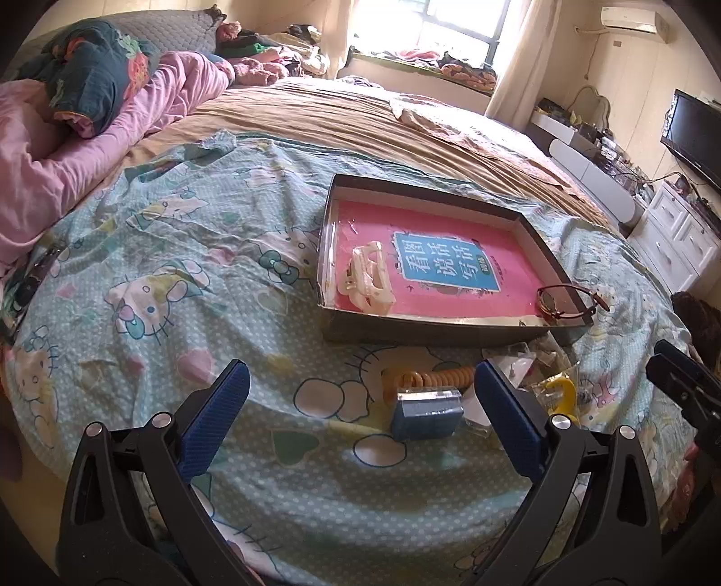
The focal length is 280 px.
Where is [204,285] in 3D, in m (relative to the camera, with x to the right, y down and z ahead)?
(-0.139, -0.003, 0.222)

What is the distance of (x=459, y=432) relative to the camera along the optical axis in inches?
6.78

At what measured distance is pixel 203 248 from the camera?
0.262 meters

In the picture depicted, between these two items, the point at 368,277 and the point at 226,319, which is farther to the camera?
the point at 368,277

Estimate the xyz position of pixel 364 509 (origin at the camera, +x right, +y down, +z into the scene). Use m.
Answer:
(0.003, 0.135, 0.130)

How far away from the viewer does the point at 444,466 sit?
0.149 m

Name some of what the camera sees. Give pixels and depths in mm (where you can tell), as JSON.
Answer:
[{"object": "small blue box", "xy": [426, 413], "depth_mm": 151}, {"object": "brown-strap watch", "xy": [566, 304], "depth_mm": 278}, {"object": "TV", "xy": [696, 131]}, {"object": "orange spiral hair tie", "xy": [433, 377]}, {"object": "shallow dark box", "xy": [433, 327], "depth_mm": 199}, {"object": "Hello Kitty cover", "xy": [158, 289], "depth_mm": 205}]

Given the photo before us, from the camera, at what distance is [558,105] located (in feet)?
6.051

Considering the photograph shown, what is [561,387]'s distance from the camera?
0.163 m

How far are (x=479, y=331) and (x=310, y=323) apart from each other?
5.40 inches

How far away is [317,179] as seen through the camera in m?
0.396

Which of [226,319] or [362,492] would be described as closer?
[362,492]

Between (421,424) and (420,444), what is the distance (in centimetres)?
2.2

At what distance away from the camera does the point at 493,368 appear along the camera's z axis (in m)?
0.096

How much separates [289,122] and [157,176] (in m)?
0.383

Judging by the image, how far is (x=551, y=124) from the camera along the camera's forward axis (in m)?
1.716

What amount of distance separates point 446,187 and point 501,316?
0.292 metres

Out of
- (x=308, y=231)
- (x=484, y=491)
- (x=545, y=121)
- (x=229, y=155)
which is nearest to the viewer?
(x=484, y=491)
